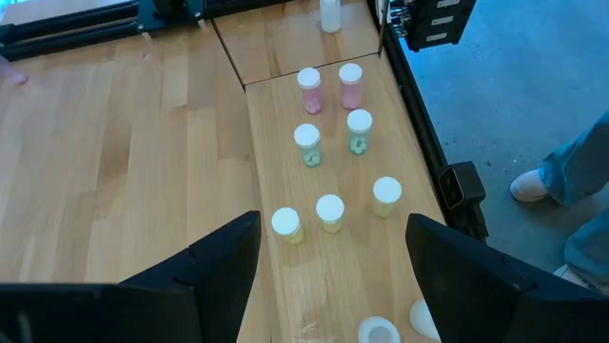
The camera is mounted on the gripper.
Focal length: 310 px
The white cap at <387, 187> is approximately 2.6 cm in width.
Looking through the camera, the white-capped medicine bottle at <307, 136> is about 32.8 cm away.
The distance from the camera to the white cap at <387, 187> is 29.6 cm.
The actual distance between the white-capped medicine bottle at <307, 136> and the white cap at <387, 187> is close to 9.8 cm.
